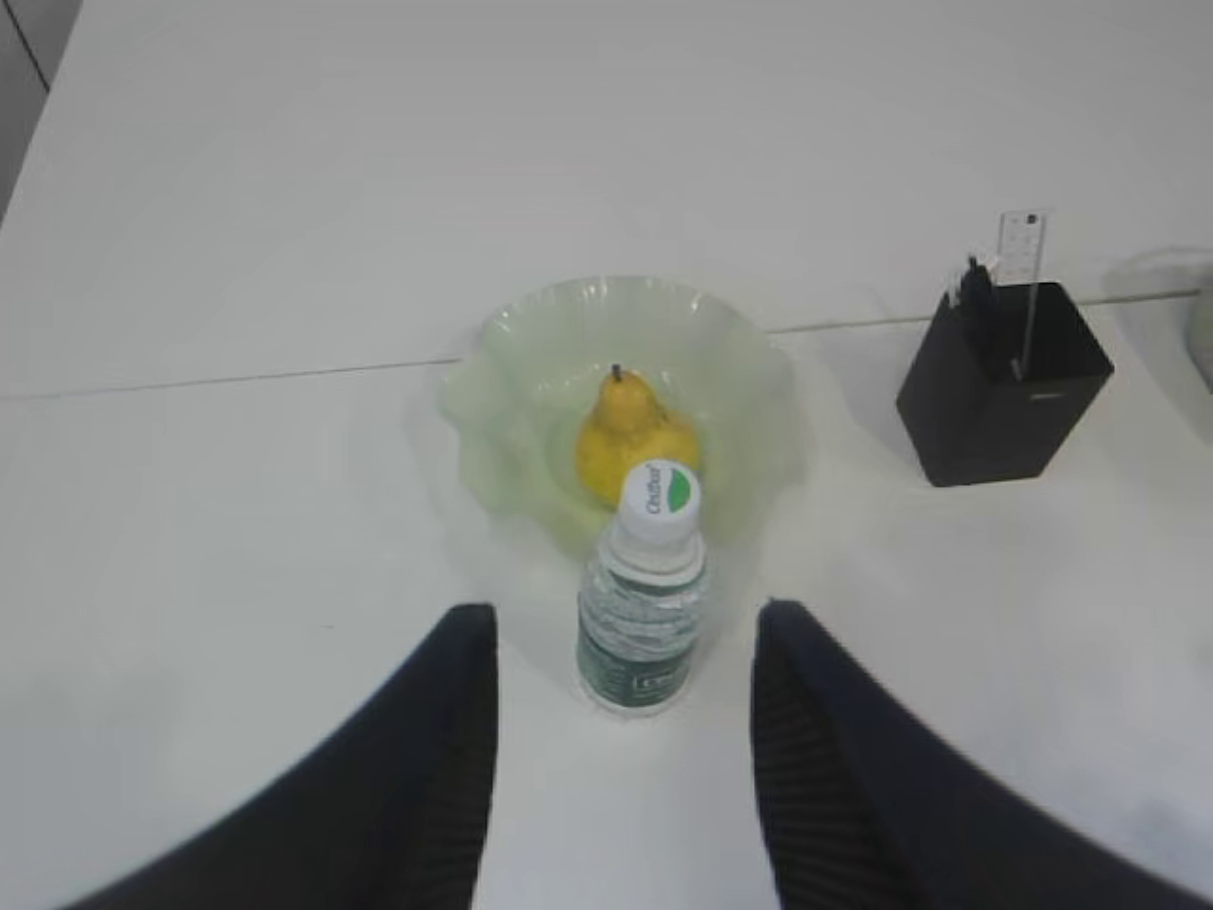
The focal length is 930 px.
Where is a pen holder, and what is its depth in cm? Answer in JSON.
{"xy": [982, 425], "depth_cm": 54.1}
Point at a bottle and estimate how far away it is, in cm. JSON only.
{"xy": [641, 596], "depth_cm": 39.6}
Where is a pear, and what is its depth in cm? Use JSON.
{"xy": [630, 427], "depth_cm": 52.0}
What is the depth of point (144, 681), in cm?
49.3
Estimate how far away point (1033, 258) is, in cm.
55.9
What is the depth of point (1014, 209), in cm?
76.5
